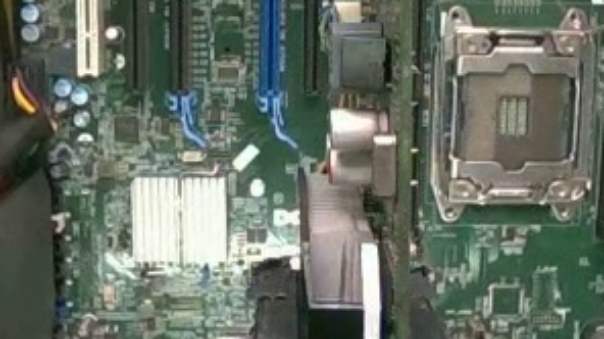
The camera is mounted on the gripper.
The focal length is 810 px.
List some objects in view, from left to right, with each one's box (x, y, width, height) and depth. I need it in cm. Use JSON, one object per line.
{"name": "white heat sink", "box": [131, 176, 98, 89], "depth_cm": 37.9}
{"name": "silver CPU socket", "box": [431, 6, 163, 215], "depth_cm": 37.9}

